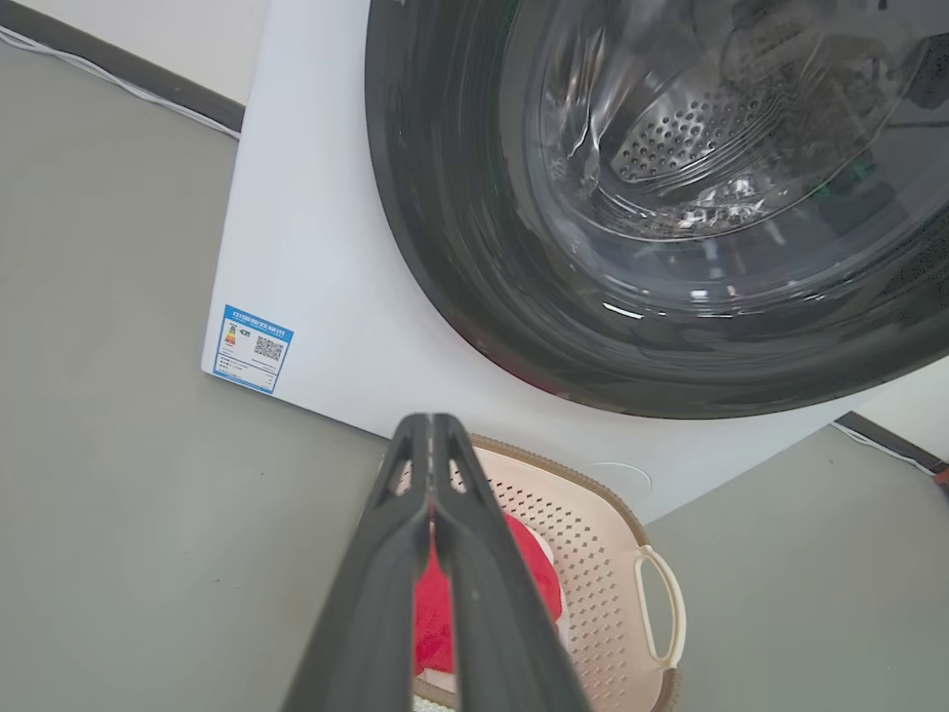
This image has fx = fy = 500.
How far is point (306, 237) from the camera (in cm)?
40.4
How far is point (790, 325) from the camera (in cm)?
37.9
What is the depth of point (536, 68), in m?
0.303
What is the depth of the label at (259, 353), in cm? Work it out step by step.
Physical size: about 6.5 cm
Opposite edges: (219, 339), (282, 362)
Apparent size = sqrt((282 - 219)^2 + (362 - 339)^2) = 67 px
Distance from the camera = focal length * physical size / apparent size = 500 * 6.5 / 67 = 48.5 cm
